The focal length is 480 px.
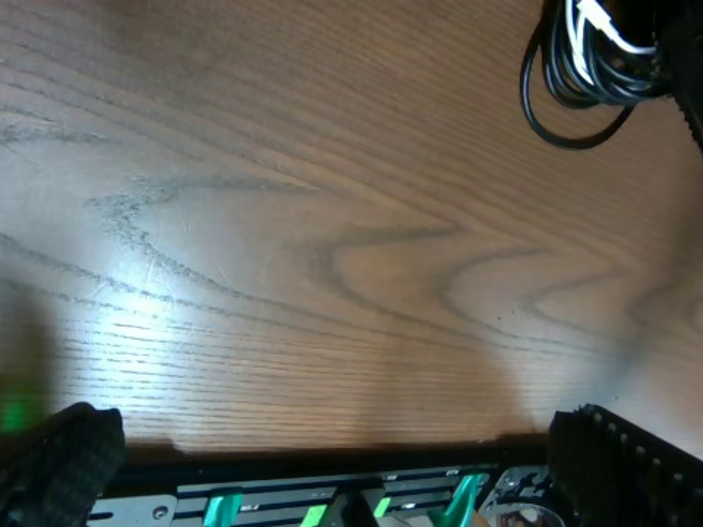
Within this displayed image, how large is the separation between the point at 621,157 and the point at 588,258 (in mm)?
84

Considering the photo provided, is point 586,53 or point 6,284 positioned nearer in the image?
point 6,284

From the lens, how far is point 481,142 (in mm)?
291

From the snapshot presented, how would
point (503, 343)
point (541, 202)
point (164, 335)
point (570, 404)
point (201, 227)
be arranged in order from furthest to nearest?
point (570, 404) > point (503, 343) > point (541, 202) > point (164, 335) > point (201, 227)

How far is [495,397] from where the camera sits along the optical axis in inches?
17.01

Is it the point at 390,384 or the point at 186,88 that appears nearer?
the point at 186,88

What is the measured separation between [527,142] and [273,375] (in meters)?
0.223

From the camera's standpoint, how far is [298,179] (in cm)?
25.4

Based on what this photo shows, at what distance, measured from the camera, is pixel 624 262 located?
0.412 meters

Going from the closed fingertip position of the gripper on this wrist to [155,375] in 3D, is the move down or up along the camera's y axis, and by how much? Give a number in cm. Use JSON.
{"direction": "down", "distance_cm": 3.2}

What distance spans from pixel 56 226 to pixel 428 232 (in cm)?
20.8

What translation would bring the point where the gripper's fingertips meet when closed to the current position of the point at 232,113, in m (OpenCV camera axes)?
(-0.053, -0.105, 0.129)

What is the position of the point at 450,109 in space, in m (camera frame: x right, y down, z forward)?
(0.056, -0.087, 0.271)

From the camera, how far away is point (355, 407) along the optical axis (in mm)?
362

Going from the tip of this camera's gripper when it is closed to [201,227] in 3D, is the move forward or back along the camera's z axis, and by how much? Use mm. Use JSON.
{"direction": "forward", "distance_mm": 150}

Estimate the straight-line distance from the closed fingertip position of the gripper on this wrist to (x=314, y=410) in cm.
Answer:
26.2

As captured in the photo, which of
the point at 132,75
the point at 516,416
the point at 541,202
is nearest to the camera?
the point at 132,75

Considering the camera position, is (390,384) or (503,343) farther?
(503,343)

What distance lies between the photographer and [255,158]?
0.786ft

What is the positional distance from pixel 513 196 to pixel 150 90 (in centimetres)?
23.1

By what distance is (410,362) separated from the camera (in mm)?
362

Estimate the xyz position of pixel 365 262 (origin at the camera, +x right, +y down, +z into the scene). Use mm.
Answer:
(8, 0, 299)

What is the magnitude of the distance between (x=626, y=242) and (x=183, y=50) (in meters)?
0.366

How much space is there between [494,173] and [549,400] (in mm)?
275

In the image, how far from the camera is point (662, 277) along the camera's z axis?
44.7cm

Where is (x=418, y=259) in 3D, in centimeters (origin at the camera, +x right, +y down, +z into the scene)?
(4.4, -0.2, 31.6)

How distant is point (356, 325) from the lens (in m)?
0.322
